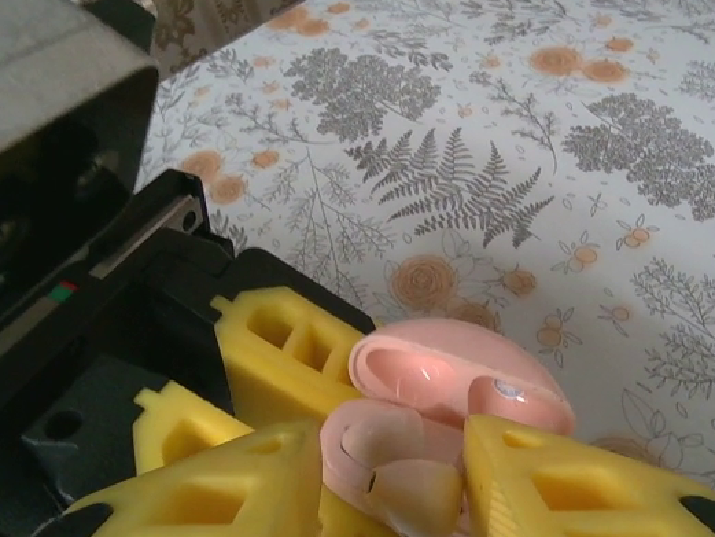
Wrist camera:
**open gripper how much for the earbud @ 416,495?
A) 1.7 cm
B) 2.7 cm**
A

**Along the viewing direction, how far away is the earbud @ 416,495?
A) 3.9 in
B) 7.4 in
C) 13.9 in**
A

